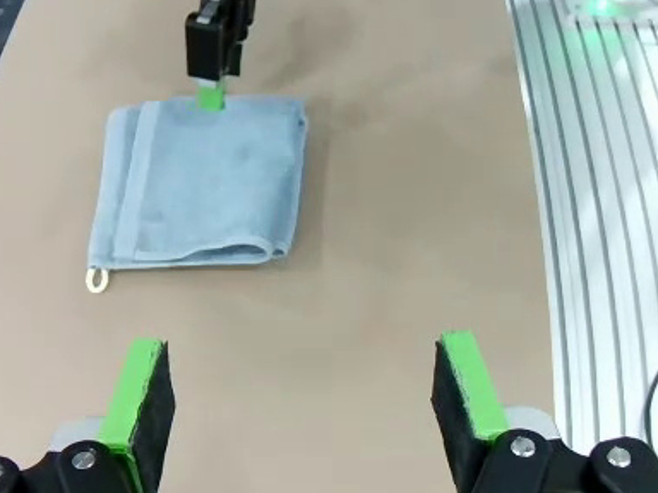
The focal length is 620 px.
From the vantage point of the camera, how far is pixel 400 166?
21.73 inches

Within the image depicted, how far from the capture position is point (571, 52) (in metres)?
0.76

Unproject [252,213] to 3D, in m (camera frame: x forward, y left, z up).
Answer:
(0.543, 0.067, 0.029)

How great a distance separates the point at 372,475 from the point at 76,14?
0.61m

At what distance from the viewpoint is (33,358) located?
1.656ft

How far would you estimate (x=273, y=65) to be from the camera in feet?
2.00

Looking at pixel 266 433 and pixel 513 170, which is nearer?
pixel 266 433

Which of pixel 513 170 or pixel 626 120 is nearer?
pixel 513 170

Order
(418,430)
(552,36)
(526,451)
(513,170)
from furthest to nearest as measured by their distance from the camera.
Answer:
(552,36), (513,170), (418,430), (526,451)

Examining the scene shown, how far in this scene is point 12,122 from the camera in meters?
0.61

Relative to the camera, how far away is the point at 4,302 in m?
0.53

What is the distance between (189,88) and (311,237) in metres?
0.21

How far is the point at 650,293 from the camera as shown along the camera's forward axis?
2.045 ft

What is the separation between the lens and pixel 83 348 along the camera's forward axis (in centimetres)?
50.6

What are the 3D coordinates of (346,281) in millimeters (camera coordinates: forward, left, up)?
(513, -15, -29)

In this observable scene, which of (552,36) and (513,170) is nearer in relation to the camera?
(513,170)

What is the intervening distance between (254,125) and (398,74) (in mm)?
151

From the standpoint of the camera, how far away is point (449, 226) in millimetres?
525

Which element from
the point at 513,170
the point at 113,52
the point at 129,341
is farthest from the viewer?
the point at 113,52

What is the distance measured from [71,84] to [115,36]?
7.7cm

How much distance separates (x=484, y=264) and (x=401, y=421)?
147 millimetres

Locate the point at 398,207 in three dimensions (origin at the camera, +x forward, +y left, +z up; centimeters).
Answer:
(53.6, -6.0, 3.3)

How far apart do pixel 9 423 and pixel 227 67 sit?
363 mm
